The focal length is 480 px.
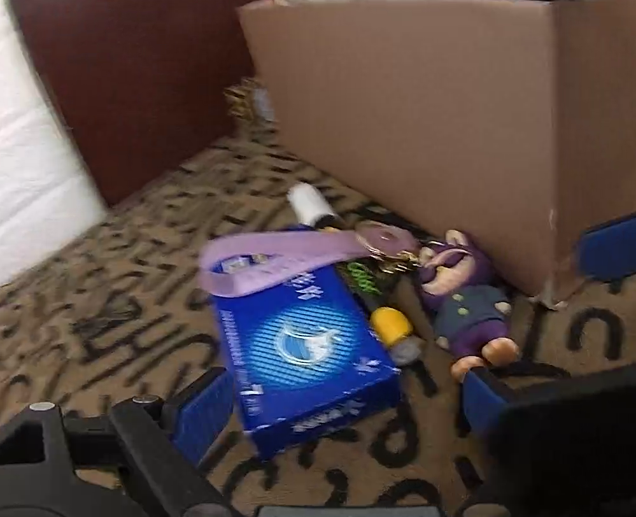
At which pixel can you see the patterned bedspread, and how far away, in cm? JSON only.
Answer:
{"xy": [49, 312], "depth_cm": 26.1}

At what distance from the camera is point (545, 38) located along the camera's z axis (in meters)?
0.115

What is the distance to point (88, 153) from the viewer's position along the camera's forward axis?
369 millimetres

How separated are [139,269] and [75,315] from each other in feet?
0.153

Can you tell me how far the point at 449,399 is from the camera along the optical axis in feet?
0.481

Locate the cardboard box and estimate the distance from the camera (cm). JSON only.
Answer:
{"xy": [494, 120], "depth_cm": 14.9}

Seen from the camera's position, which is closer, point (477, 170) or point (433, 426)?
point (433, 426)

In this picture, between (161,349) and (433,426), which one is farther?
(161,349)

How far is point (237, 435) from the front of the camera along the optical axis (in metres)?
0.157

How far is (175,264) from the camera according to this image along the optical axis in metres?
0.258

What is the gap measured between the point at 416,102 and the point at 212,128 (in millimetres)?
280

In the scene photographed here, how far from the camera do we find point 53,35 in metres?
0.318

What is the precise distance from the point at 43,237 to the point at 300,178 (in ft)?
0.790

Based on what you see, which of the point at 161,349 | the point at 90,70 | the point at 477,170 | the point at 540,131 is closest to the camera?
the point at 540,131

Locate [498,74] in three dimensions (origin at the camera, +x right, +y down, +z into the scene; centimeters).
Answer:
(5.6, -5.9, 13.8)

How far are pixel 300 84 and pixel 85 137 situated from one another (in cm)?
20.6

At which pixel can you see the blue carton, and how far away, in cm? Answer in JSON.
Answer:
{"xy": [301, 350], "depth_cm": 16.3}

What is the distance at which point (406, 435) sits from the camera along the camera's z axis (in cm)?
14.1

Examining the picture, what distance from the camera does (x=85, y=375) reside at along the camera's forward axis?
0.662 ft

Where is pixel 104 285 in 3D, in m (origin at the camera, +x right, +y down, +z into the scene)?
(-0.126, 0.015, 0.264)
